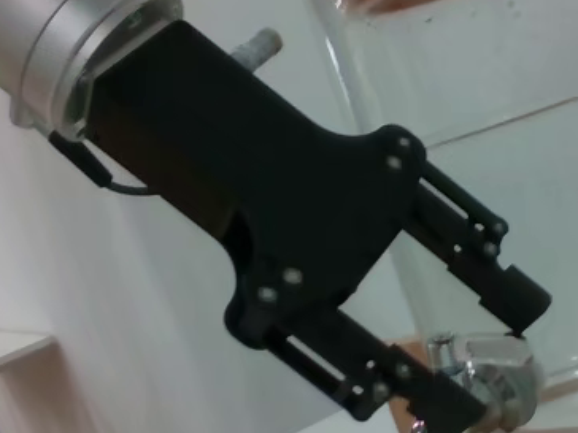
Query: From the camera, how far is the surface at <478, 295>?
Result: 36.7 centimeters
Query: From the camera, how far is the surface at <383, 276>?
Result: 88.7 centimeters
Query: From the camera, how far is the surface at <335, 284>?
Result: 30.3 centimeters
Query: From the camera, how far is the surface at <550, 341>?
Result: 36.9 centimeters
Query: From the camera, how far is the surface at <194, 83>?
Result: 30.3 centimeters
Query: From the camera, how far is the surface at <389, 383>?
Result: 32.5 centimeters
Query: Compute the depth of the surface at <72, 386> in camera coordinates.
Result: 198.3 centimeters
